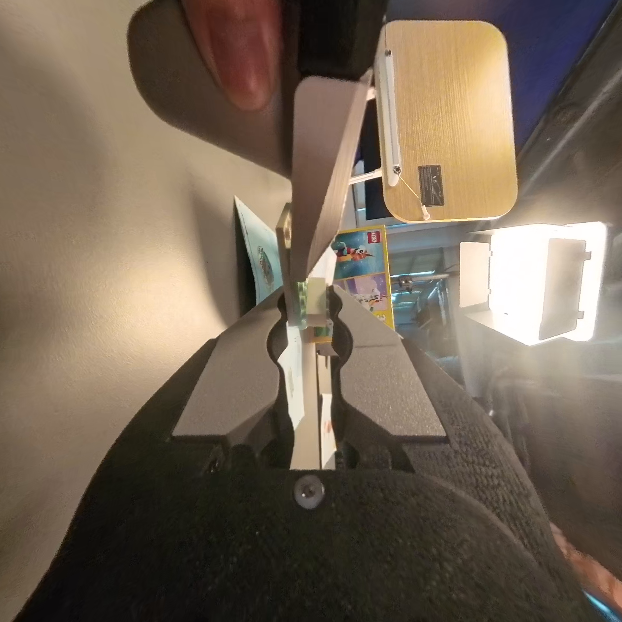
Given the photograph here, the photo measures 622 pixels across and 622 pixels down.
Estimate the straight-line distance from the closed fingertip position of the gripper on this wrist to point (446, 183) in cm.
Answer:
42.7

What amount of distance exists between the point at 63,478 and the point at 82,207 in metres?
0.096

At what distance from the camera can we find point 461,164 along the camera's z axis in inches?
17.67

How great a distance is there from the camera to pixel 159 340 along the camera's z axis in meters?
0.131

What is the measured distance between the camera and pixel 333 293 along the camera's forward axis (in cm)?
12.5

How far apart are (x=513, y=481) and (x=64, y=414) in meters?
0.131

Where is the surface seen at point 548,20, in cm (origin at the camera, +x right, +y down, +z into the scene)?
(94.1, -115.2, 103.4)

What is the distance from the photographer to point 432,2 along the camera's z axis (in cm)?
98.8

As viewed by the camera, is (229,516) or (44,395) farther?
(44,395)

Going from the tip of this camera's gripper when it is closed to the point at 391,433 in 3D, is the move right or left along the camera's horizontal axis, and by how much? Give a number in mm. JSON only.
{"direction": "right", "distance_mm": 20}

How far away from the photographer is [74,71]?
10.0cm

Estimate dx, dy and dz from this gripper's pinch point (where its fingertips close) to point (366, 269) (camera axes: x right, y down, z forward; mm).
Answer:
(94, -58, 289)

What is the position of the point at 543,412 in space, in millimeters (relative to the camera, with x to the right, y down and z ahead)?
(3143, 1380, 3534)

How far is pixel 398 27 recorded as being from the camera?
17.27 inches

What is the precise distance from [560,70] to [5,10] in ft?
6.396

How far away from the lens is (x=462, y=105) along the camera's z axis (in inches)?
17.69

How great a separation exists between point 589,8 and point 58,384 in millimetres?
1881

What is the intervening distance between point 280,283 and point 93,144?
7.07 inches

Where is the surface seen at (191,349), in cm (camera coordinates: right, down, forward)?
(-7.0, 2.2, 15.4)

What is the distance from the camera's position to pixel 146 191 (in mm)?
130

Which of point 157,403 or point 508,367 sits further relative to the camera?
point 508,367

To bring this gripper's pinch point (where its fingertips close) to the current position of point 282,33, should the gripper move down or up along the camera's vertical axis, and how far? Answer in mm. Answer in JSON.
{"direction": "up", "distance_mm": 46}

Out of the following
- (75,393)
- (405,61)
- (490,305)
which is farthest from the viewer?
(490,305)

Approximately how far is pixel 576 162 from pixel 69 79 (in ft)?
13.097

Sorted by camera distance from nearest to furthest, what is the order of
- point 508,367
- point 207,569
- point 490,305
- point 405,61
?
point 207,569
point 405,61
point 490,305
point 508,367

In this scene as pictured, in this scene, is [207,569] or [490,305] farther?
[490,305]

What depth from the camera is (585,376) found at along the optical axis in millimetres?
2510
